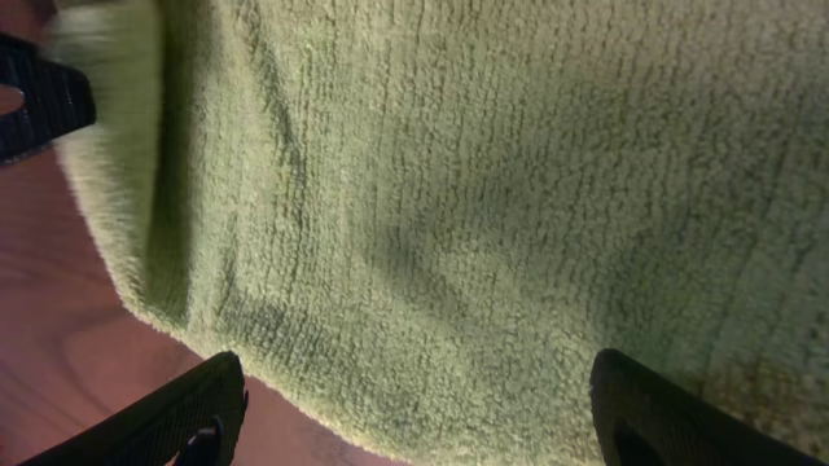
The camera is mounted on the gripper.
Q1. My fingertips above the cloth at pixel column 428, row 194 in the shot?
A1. no

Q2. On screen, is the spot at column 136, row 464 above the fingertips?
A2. no

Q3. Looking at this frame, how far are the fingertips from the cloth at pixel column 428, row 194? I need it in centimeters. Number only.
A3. 4.7

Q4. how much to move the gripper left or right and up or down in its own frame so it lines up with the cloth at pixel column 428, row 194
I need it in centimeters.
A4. 0.4 right, 3.4 up

